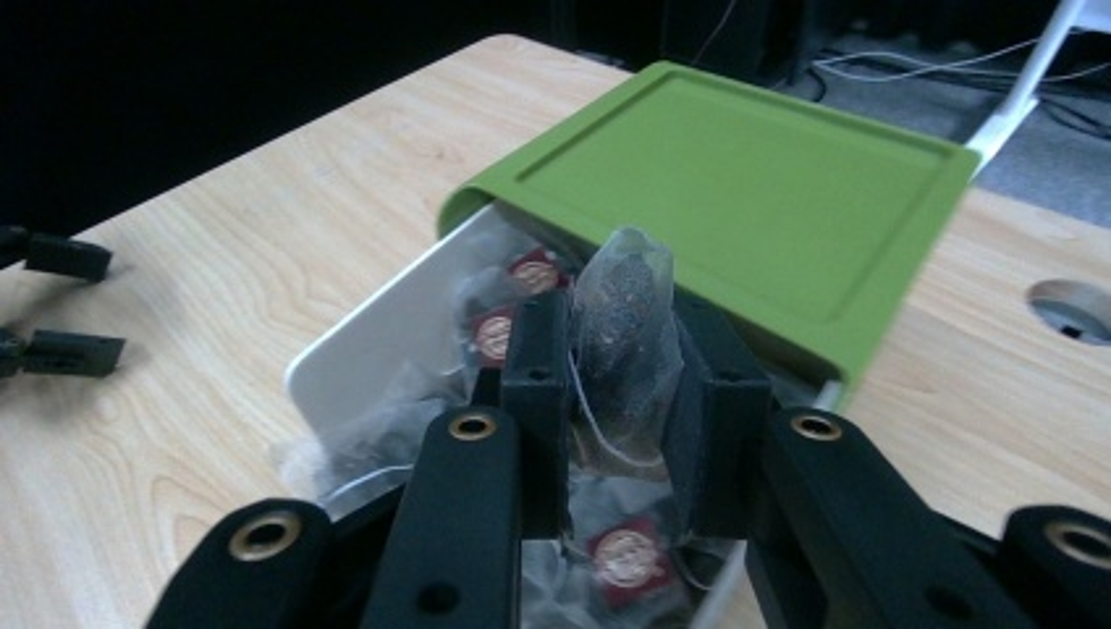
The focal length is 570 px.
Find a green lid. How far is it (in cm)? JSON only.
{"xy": [797, 197], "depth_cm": 19.3}
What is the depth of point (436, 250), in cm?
20.1
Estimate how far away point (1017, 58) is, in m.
1.640
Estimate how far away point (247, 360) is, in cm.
32.4
